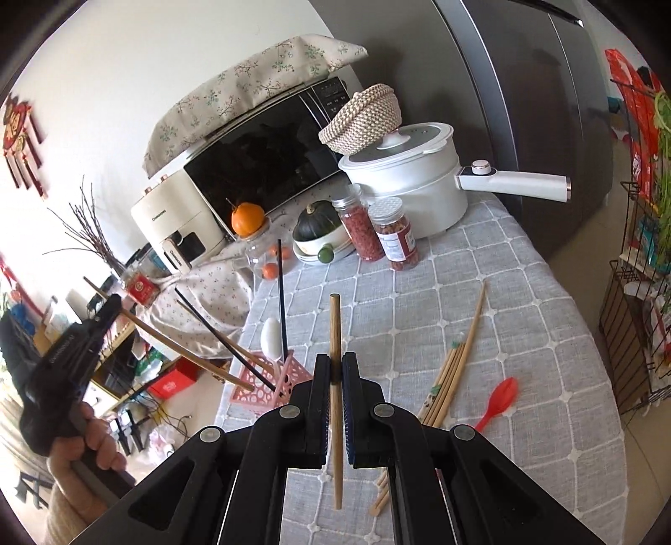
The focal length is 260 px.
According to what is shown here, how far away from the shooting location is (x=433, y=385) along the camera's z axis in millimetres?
281

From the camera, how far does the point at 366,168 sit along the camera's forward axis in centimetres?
38.9

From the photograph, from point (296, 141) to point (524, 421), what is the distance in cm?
69.5

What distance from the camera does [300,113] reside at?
0.510m

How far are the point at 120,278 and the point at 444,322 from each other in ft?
3.116

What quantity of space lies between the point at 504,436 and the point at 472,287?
22.3 cm

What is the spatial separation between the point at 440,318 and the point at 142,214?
79.0cm

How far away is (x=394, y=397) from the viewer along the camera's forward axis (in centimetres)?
30.0

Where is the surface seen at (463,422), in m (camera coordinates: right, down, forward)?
(0.139, 0.141, 0.237)

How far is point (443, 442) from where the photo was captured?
0.064 m

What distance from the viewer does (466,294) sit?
350 millimetres

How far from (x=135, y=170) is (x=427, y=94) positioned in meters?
1.006

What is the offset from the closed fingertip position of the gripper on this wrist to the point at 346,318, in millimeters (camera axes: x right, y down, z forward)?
(13, 3, 303)

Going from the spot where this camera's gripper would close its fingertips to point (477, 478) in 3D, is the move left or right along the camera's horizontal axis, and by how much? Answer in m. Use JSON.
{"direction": "right", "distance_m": 0.032}

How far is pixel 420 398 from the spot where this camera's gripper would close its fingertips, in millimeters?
203

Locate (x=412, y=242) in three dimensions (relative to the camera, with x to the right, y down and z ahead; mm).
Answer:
(127, -88, 417)

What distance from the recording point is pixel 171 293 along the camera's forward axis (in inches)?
27.50

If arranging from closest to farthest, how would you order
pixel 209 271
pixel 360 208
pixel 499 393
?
pixel 499 393
pixel 360 208
pixel 209 271

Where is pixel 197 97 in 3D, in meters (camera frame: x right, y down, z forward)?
(-0.321, -0.452, 0.397)

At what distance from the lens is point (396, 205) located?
376mm

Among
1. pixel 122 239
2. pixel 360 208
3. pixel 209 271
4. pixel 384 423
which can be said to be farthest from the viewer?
pixel 122 239

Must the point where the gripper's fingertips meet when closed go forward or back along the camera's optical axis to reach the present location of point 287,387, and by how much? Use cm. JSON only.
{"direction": "forward", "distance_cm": 14.7}

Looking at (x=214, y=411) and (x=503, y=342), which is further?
(x=214, y=411)

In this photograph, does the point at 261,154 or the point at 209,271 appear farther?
the point at 209,271

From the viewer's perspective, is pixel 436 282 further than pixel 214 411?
No

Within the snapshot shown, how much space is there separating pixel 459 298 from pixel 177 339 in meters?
0.819

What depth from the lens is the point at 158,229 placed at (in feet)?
1.974
